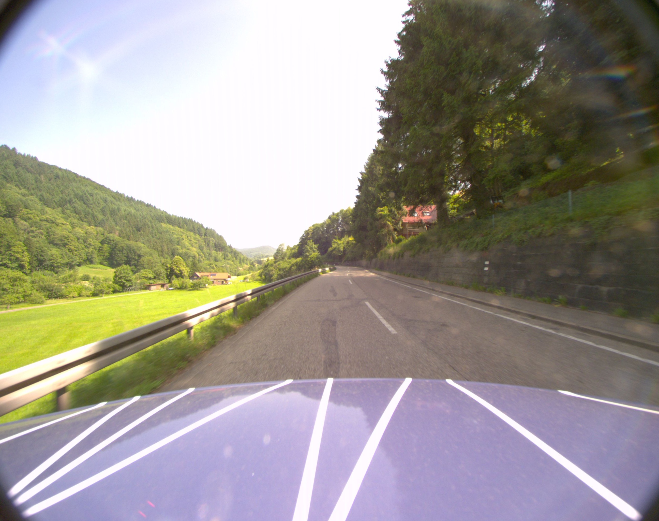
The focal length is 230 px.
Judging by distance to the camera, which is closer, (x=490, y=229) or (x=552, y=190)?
(x=490, y=229)

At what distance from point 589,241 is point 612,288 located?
1430mm

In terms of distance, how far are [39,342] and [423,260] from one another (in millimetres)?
52965

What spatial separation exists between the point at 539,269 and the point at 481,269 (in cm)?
302

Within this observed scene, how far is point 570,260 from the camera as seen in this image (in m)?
6.72

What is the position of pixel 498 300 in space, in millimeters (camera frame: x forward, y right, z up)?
(9028, 6533, -1436)

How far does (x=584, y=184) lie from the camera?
17.7 meters

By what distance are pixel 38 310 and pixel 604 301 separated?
10504cm

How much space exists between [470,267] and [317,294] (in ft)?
25.9

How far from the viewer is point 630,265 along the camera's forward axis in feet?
17.6

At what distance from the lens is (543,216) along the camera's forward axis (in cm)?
859

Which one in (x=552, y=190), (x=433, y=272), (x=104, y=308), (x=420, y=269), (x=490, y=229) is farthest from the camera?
(x=104, y=308)

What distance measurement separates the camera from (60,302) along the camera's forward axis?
76.3 meters

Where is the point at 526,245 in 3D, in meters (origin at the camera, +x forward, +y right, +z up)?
(8.34, 7.07, 0.63)

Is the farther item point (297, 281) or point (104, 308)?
point (104, 308)

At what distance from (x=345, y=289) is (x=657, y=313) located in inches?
458

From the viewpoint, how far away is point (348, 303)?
32.6ft

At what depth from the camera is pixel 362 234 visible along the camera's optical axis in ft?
171

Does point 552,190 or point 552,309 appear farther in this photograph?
point 552,190

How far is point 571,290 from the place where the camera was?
657cm

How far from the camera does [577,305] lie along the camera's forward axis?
20.8ft

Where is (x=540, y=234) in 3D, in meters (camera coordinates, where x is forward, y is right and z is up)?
(7.98, 7.25, 0.97)

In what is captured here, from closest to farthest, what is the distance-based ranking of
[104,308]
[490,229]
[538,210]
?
[538,210], [490,229], [104,308]
